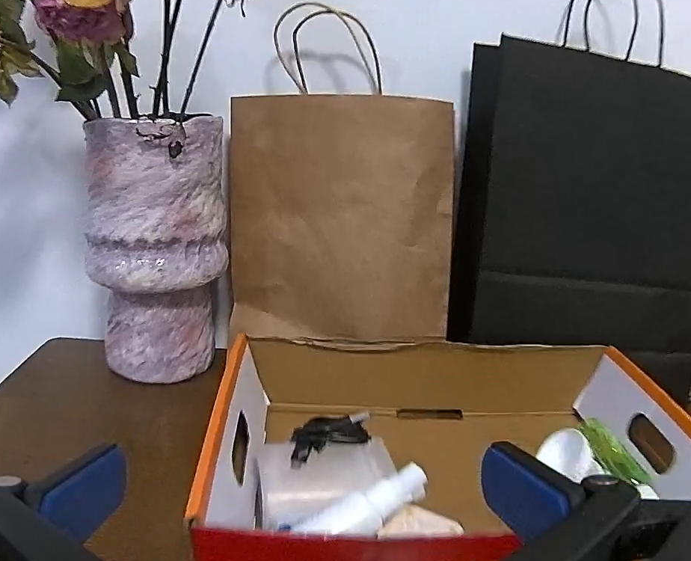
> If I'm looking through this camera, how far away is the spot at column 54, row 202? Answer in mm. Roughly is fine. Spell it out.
Five hundred fifty-five millimetres
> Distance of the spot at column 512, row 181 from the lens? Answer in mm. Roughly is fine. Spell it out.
Four hundred forty-two millimetres
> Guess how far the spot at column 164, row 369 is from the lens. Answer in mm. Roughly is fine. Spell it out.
Four hundred eighty-seven millimetres
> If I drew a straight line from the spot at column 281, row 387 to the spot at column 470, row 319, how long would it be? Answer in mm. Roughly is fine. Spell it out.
One hundred seventy-one millimetres
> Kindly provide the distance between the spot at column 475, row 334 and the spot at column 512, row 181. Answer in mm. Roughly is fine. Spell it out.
One hundred thirty-four millimetres
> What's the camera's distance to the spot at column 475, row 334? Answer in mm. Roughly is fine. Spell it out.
Four hundred seventy-three millimetres
